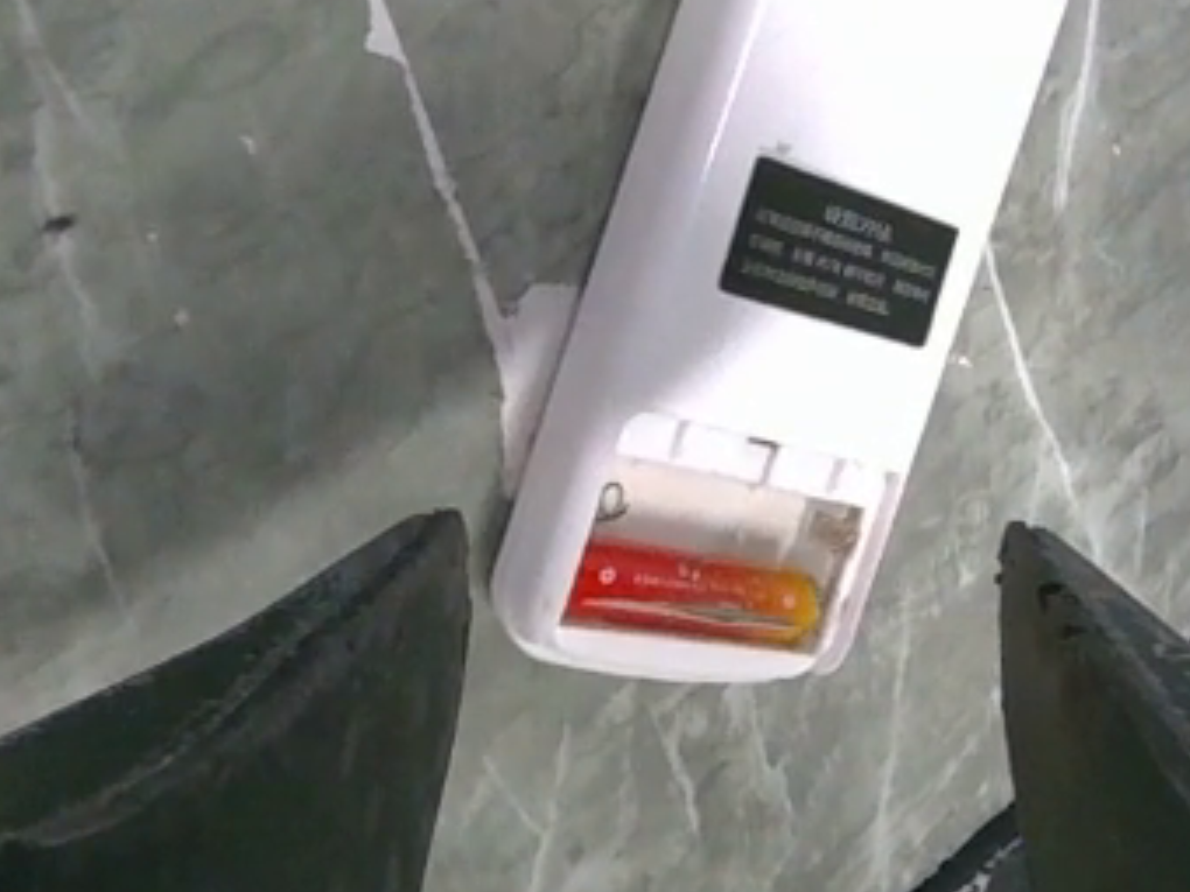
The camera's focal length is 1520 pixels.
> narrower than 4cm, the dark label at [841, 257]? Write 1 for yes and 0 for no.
1
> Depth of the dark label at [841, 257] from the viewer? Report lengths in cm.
About 19.3cm.
